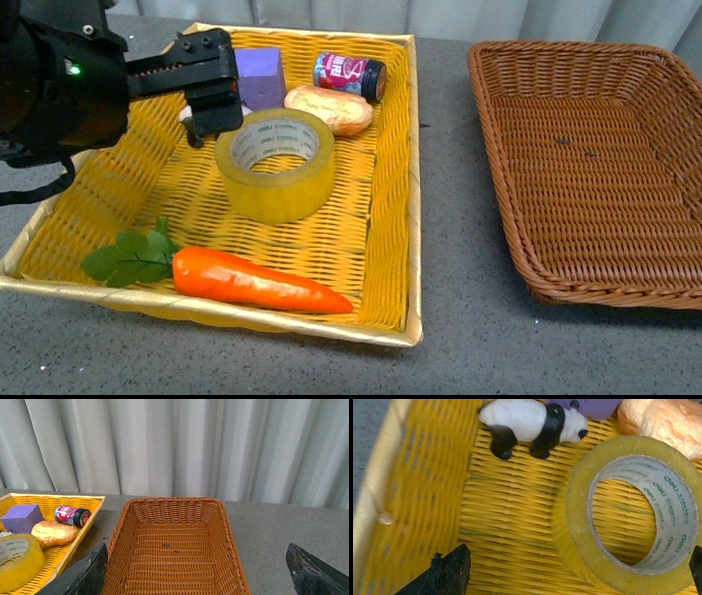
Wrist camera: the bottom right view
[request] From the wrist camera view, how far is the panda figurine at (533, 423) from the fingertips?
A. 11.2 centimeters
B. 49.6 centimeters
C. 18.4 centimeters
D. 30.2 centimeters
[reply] A. 11.2 centimeters
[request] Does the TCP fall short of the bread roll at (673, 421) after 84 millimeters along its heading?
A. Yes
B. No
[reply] A. Yes
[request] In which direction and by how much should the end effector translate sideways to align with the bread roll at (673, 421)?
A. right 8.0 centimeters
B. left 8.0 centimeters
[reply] A. right 8.0 centimeters
